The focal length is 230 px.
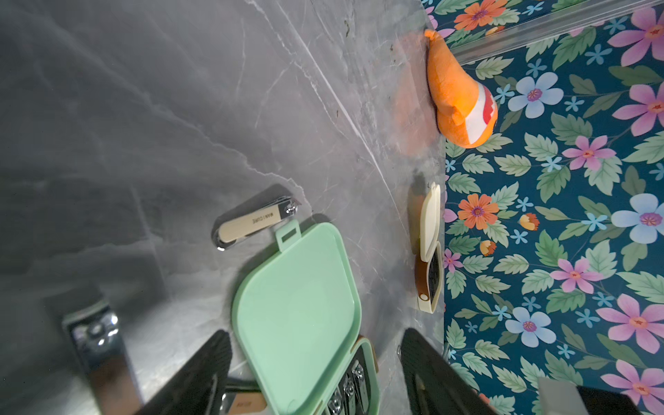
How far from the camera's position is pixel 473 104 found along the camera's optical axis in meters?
0.422

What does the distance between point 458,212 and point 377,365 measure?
19.64 inches

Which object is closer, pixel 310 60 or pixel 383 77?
pixel 310 60

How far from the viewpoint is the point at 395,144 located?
0.318 m

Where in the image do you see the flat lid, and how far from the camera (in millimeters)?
[298, 305], 172 millimeters

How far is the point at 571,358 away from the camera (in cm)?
52.1

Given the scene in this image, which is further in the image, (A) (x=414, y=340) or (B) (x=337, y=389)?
(B) (x=337, y=389)

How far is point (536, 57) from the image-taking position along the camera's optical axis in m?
0.523

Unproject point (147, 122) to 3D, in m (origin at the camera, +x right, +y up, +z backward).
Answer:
(-0.074, 0.035, -0.098)

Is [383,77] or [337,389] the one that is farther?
[383,77]

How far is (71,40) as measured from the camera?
8.1 centimetres

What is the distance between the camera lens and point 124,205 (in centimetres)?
9.3

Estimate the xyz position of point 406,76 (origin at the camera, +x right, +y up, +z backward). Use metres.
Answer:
(0.130, 0.188, -0.349)

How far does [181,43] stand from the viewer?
0.108 meters

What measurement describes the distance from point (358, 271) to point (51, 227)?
0.219 m

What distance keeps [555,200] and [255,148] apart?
686 millimetres

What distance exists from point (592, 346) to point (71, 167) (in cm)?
84.5

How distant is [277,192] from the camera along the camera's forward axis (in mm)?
154
